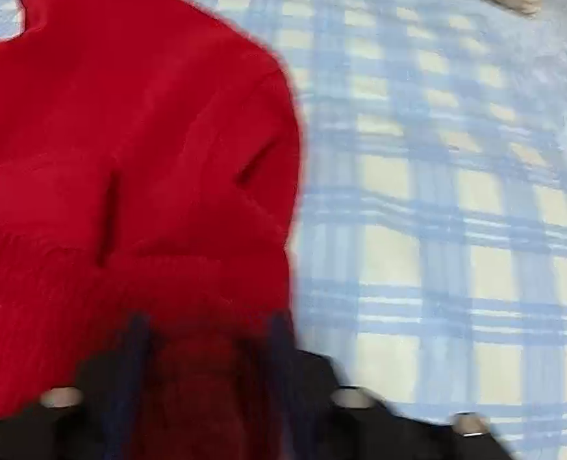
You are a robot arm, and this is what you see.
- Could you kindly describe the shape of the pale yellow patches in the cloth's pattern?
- The pale yellow patches are roughly square or rectangular.
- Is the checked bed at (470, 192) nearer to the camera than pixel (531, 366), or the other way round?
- pixel (531, 366)
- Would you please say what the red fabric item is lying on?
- The red fabric item is lying on a checked cloth surface.
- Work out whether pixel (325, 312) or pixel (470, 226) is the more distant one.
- pixel (470, 226)
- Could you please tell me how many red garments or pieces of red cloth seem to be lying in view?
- Just one.
